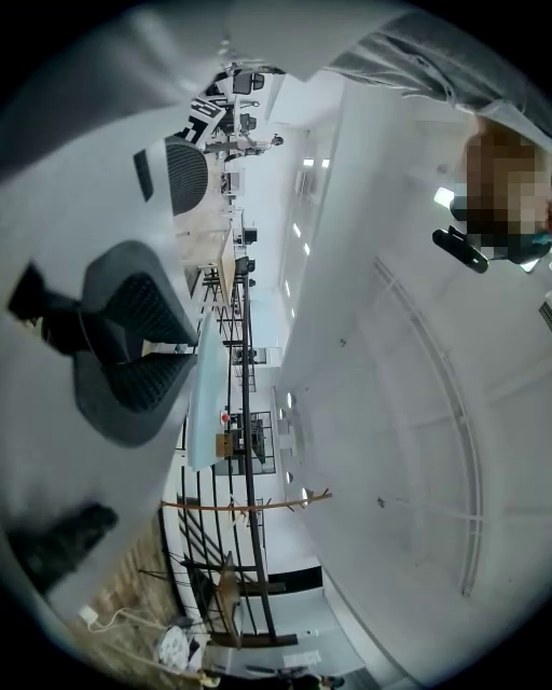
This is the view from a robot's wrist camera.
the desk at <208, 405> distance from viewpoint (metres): 1.21
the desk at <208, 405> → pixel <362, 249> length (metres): 3.51
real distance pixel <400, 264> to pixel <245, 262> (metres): 3.15
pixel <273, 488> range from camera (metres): 6.49
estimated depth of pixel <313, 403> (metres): 6.36
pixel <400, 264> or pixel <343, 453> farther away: pixel <343, 453>
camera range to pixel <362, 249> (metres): 2.63
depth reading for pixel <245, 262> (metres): 3.46
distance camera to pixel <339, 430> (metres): 4.59
